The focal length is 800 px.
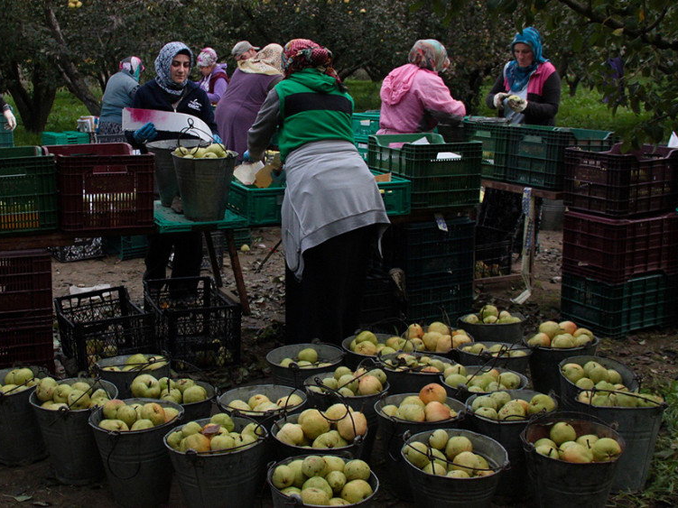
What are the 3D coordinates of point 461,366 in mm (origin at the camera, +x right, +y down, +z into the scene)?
(708, 650, 4605)

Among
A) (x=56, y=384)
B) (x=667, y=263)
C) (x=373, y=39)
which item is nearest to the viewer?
(x=56, y=384)

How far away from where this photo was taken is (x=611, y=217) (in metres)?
6.48

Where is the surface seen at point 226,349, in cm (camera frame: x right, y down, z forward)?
(-81, 69, 582)

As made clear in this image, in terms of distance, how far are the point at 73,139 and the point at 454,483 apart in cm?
788

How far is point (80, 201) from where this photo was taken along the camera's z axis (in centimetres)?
513

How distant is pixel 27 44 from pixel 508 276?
1043 centimetres

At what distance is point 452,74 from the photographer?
51.3ft

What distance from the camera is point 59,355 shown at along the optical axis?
6145mm

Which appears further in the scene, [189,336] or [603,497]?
[189,336]

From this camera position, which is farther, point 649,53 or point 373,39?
point 373,39

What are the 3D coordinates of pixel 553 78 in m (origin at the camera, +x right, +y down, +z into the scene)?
(2.11, -1.72, 7.82)

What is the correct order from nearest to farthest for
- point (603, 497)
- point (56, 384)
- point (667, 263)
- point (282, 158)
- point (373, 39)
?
point (603, 497) → point (56, 384) → point (282, 158) → point (667, 263) → point (373, 39)

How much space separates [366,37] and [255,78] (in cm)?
946

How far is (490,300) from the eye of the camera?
25.3ft

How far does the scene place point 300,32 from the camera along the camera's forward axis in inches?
694

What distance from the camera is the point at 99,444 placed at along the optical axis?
3.95m

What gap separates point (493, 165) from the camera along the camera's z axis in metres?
7.95

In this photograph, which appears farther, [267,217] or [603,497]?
[267,217]

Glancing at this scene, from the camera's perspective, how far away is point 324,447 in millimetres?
3775

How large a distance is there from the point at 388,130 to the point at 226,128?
1.80 metres

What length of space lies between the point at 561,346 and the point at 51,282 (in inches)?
125

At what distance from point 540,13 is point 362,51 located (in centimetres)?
1298
